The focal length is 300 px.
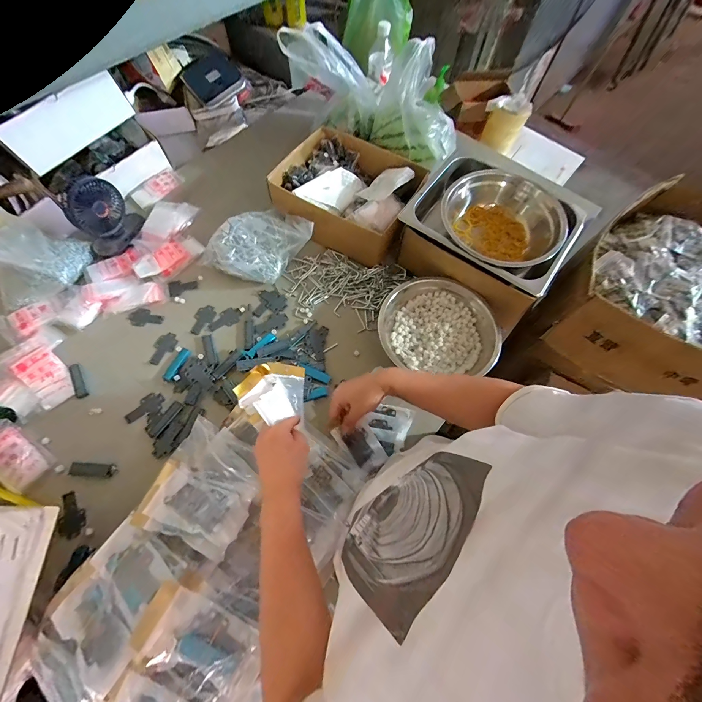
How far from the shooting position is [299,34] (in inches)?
25.71

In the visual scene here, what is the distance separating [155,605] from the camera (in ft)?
1.239

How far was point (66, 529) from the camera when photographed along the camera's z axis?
0.510 metres

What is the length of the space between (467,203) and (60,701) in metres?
1.003

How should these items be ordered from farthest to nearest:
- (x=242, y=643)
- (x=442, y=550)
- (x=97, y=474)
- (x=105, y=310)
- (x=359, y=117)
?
(x=359, y=117)
(x=105, y=310)
(x=97, y=474)
(x=242, y=643)
(x=442, y=550)

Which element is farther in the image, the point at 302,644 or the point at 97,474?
the point at 97,474

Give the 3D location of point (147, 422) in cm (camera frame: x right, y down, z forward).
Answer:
(-40.3, 14.2, 60.3)

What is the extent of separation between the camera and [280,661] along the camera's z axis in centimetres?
29.9

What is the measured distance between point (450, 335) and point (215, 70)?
1.042 metres

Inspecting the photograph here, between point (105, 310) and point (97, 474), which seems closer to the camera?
point (97, 474)

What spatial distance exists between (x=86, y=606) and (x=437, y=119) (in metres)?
1.081

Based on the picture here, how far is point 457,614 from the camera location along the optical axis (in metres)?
0.213

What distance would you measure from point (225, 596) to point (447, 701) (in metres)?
0.337

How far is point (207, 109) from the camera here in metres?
0.932

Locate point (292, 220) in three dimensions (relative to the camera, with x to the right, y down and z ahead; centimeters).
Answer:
(-13.6, -30.3, 70.6)

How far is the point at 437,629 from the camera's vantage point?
0.214 meters

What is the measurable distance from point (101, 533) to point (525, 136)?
1546 millimetres

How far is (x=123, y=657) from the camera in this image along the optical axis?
1.162 ft

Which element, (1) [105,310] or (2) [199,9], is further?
(2) [199,9]

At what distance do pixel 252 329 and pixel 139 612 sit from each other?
19.19 inches

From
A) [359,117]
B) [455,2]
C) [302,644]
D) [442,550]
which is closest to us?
[442,550]

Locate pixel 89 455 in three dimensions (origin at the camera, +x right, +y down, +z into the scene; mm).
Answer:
(-491, 196, 570)

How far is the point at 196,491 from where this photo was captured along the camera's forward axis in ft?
1.452
